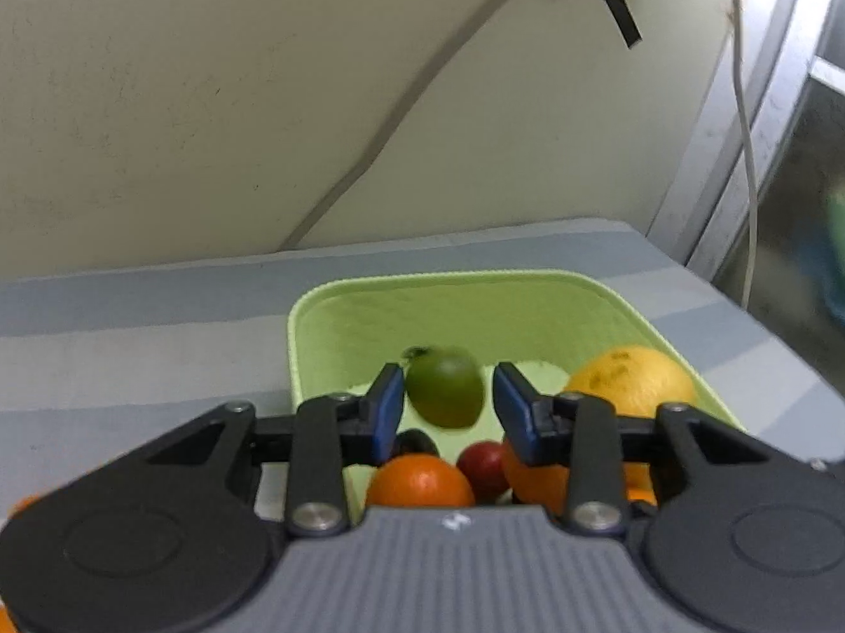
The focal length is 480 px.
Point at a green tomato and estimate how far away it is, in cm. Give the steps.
Pixel: (446, 394)
Opposite edges: (442, 347), (447, 427)
Apparent size = √((447 − 442)² + (427 − 347)²) = 80 px
Real size ≈ 2.7 cm
Distance from the camera = focal length × real size ÷ apparent size = 480 × 2.7 ÷ 80 = 16.2 cm
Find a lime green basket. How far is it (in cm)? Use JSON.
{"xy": [548, 322], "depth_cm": 25.7}
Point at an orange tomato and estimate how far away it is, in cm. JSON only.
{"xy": [414, 480], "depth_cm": 14.1}
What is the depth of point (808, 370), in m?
0.314
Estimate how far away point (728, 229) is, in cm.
49.4
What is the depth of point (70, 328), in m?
0.198
